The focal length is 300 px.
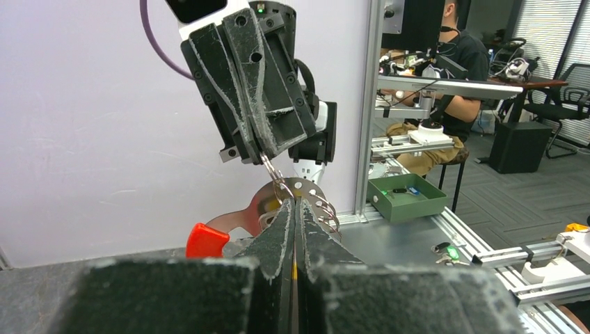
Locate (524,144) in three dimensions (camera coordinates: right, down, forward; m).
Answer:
(2.113, -0.220, 2.801)

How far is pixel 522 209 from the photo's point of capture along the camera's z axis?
234.1 cm

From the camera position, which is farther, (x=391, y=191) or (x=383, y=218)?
(x=391, y=191)

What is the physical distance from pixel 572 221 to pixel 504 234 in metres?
0.600

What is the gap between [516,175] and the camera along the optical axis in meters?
2.852

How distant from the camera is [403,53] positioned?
2.956 ft

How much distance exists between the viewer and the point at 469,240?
847 mm

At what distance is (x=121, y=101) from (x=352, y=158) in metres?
0.622

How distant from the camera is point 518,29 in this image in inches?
154.81

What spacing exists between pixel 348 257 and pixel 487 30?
518.6cm

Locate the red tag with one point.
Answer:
[206,240]

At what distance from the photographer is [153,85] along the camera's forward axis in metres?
0.703

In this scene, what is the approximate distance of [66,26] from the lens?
0.624m

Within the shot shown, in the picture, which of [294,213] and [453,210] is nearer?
[294,213]

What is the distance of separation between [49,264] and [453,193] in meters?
2.404

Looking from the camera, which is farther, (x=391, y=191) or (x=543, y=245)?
(x=391, y=191)

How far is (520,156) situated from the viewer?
2.849 m

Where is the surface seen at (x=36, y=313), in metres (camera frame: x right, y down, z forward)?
(-0.580, 0.321, 0.656)
